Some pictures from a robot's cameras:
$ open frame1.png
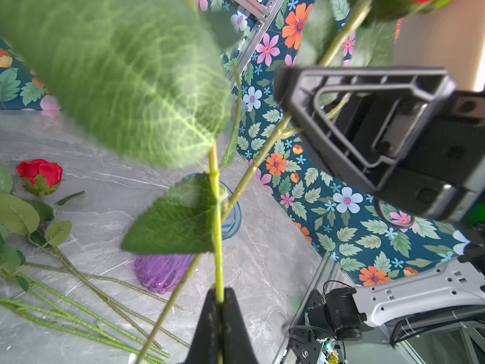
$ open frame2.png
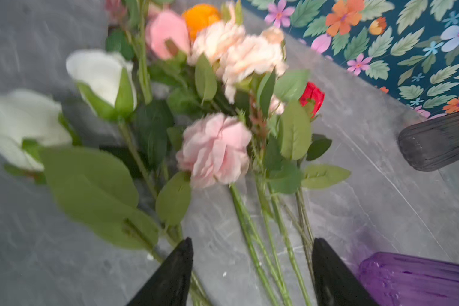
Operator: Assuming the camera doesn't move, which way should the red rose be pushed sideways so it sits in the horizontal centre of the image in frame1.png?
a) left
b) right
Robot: b) right
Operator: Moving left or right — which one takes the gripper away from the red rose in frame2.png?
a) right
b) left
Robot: b) left
